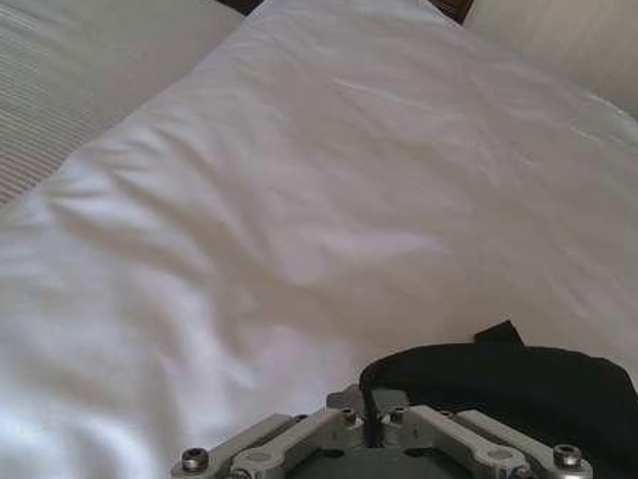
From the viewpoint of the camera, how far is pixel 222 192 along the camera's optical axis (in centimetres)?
37.1

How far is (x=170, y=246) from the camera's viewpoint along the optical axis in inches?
11.82

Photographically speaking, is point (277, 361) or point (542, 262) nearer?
point (277, 361)

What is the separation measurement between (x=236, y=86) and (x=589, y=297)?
0.36 meters

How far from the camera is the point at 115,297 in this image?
25.7 cm

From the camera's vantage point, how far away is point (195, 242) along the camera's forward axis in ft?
1.03

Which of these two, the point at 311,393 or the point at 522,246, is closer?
the point at 311,393

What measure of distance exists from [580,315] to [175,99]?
36.9 cm

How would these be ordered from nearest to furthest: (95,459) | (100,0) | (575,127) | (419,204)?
(95,459) < (419,204) < (575,127) < (100,0)

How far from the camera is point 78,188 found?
0.32m

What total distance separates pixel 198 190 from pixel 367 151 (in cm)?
19.6

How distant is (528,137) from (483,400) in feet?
1.89

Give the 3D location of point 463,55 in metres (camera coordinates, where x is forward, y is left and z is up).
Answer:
(1.006, -0.258, 0.327)

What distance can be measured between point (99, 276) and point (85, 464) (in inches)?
3.83

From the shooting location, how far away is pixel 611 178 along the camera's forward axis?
767 mm

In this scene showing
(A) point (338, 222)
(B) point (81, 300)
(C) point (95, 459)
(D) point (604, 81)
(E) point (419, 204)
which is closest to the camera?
(C) point (95, 459)

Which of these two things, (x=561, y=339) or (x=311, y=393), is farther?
(x=561, y=339)

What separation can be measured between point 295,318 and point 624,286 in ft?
1.20

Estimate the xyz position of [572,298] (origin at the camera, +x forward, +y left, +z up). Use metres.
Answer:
(0.448, -0.207, -0.048)

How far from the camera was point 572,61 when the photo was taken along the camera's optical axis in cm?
308.1

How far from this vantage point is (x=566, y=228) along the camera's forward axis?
21.96 inches

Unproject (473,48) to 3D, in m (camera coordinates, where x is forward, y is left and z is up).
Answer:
(1.100, -0.302, 0.372)

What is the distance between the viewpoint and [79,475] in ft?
0.62
